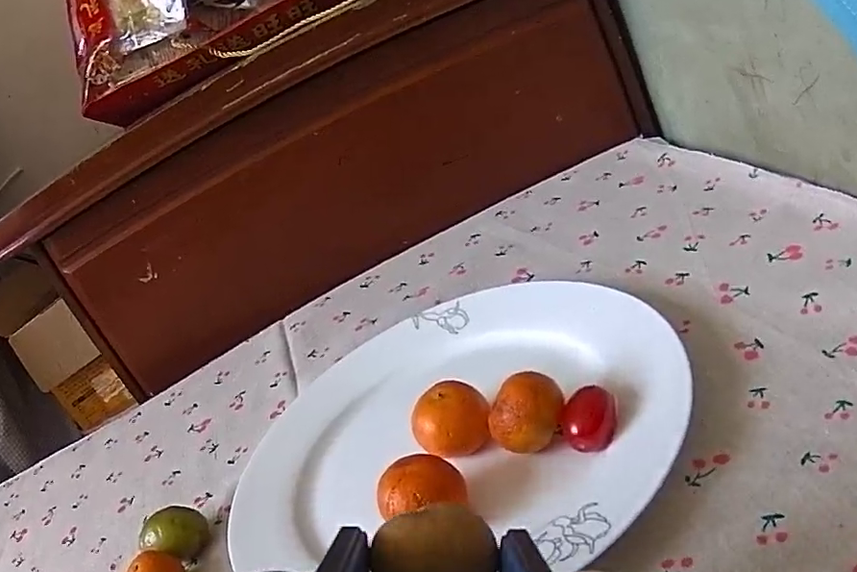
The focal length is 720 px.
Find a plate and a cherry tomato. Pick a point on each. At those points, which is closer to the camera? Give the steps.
Plate: pixel (307, 484), depth: about 31.9 cm
Cherry tomato: pixel (591, 410), depth: about 25.4 cm
Depths: 25.4 < 31.9
Answer: cherry tomato
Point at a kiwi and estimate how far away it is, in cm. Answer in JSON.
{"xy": [430, 557], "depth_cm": 13.4}
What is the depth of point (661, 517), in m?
0.226
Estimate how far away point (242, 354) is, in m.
0.475
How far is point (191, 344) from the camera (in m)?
0.519
